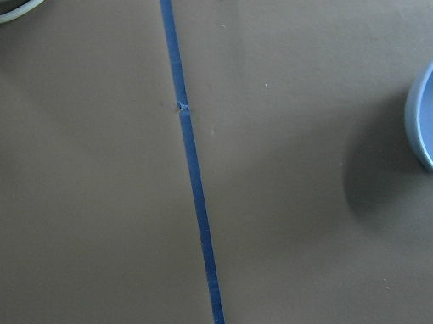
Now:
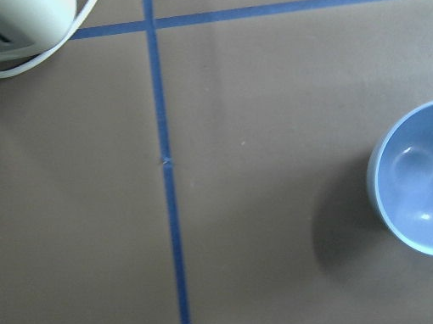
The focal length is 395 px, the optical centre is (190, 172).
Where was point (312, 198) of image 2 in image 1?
[344, 142]
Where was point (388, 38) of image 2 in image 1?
out of view
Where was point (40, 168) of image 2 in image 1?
[48, 121]
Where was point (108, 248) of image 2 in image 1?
[125, 204]
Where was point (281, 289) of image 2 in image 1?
[311, 240]
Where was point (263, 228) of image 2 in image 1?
[291, 176]
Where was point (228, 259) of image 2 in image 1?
[254, 210]
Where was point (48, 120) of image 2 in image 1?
[53, 67]
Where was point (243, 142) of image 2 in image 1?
[266, 84]
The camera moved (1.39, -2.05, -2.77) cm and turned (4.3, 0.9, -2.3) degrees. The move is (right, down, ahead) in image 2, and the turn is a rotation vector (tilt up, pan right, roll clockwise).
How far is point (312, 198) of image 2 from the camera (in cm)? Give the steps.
Same point in image 1: (344, 142)
Lens distortion: small
Corrected for the turn = (344, 142) rotated by (-4.3, -0.9, 2.3) degrees = (337, 178)
Parallax in x = 337 - 312 = 25 px
Pixels from centre = 337 - 190 = 147 px
Depth = (focal length * move right - pixels from centre * move ahead) / parallax = (395 * 1.39 - 147 * (-2.77)) / 25 = (549.05 - (-407.19)) / 25 = 956.24 / 25 = 38.2 cm
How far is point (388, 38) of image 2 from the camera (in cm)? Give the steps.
Same point in image 1: out of view, so can't triangulate
Estimated depth ~ 38.6 cm
